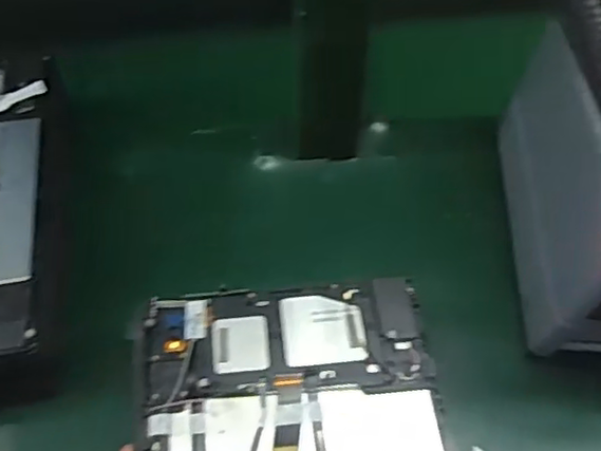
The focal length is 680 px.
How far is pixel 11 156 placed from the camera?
0.416 meters

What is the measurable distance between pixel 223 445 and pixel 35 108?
0.851ft

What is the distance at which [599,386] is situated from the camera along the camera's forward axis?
38.5 centimetres

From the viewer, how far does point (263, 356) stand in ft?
1.156

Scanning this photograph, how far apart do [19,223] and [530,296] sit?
0.298 metres

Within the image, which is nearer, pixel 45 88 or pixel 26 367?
pixel 26 367

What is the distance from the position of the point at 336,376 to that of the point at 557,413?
0.428 feet

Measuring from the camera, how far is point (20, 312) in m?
0.344

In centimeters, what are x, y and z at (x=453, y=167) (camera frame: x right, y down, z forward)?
(10.5, -4.0, 47.3)

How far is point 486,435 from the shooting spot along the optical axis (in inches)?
14.46

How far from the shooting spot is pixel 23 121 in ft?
1.417

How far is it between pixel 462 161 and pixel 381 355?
0.586 feet

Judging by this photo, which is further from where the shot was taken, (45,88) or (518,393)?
(45,88)

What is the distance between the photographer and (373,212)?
1.491 feet

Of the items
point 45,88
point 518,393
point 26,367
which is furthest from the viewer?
point 45,88

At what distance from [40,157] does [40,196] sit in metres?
0.031

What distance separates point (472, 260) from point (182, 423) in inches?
8.16

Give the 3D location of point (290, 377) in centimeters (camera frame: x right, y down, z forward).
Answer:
(-0.5, 7.7, 34.2)

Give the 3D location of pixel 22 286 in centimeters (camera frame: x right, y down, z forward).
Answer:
(-14.9, 3.3, 35.5)

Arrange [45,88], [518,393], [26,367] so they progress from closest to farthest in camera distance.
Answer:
[26,367] → [518,393] → [45,88]

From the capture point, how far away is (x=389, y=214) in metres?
0.454

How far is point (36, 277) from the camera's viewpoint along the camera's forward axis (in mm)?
363
